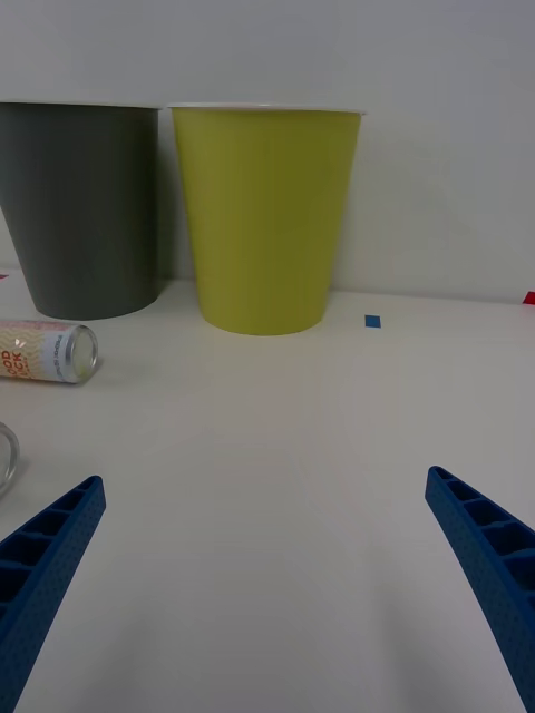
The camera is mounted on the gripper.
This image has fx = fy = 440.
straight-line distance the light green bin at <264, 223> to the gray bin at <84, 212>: 193 millimeters
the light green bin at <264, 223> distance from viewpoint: 432 millimeters
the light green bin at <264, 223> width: 169 millimeters
